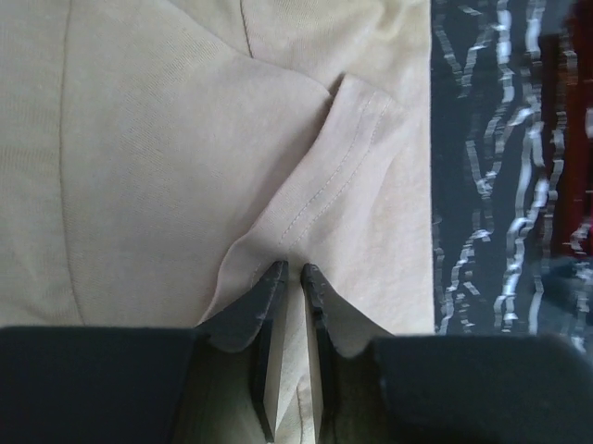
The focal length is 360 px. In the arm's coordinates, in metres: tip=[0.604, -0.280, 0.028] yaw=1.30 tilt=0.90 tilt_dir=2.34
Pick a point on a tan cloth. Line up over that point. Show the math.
Tan cloth: pixel (192, 142)
Going straight down, the gripper lands at: (286, 269)
Error right in the picture ≈ -0.039 m
Error up in the picture ≈ 0.050 m
Picture right, in the arm's axes = (cos(yaw), sin(yaw)) = (cos(1.30), sin(1.30)) = (0.267, 0.964)
Picture up, in the arm's axes = (-sin(yaw), cos(yaw)) = (-0.964, 0.267)
Move = error right · picture right + error up · picture up = -0.039 · (0.267, 0.964) + 0.050 · (-0.964, 0.267) = (-0.059, -0.024) m
Target = tip + move = (0.604, -0.280) + (-0.059, -0.024) = (0.545, -0.304) m
Distance to move = √((-0.059)² + (-0.024)²) = 0.064 m
Lined up before the move (within 0.02 m)? 0.064 ≥ 0.02, so no
